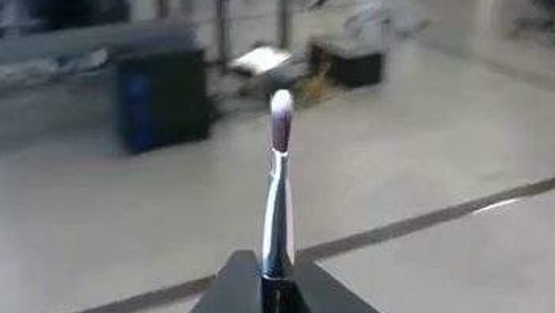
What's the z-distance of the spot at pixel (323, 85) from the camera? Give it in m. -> 3.197m.
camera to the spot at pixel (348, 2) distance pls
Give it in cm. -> 443.3cm.
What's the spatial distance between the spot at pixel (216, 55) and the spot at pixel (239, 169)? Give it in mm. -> 1148mm.
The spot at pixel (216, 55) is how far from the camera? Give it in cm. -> 318.6cm.
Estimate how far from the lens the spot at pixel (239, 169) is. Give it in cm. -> 228.5cm.
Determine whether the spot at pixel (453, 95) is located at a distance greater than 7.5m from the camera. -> No.
